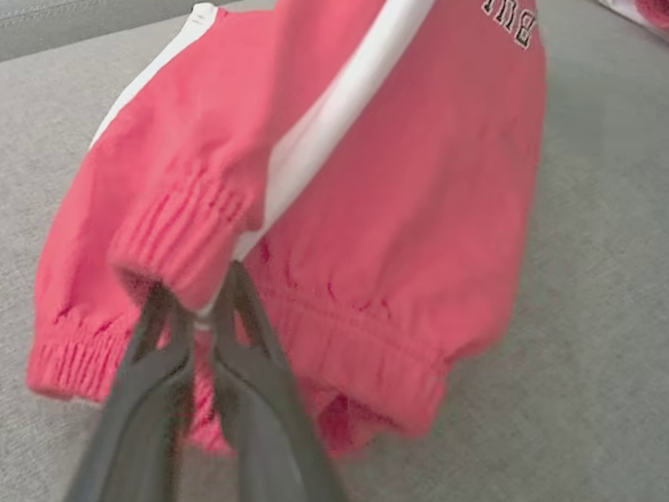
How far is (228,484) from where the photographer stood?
6.65 inches

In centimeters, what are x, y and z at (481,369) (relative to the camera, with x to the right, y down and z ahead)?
(5.0, 4.1, 21.5)

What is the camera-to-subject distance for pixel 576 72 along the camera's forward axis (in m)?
0.37

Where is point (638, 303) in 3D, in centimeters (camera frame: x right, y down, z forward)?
(11.7, 2.0, 25.1)

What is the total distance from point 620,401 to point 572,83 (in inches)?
8.13

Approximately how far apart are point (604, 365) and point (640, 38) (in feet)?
0.94

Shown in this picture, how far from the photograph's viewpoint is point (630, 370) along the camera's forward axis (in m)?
0.23

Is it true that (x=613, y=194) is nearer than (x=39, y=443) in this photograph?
No

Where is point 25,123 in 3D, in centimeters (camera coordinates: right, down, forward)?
(-16.3, -6.8, 27.1)

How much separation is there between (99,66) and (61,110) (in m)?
0.06

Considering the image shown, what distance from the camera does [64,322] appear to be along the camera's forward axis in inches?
5.60

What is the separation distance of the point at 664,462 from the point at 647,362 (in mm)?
37

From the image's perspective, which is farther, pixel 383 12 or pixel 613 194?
pixel 613 194

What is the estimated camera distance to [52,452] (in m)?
0.16

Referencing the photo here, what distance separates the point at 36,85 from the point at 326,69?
249 millimetres

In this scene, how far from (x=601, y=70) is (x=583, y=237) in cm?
15.7

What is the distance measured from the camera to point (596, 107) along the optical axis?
0.34 meters

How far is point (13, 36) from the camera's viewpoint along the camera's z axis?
17.79 inches

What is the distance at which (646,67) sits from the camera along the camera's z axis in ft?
1.27

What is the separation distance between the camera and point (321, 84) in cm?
13.1
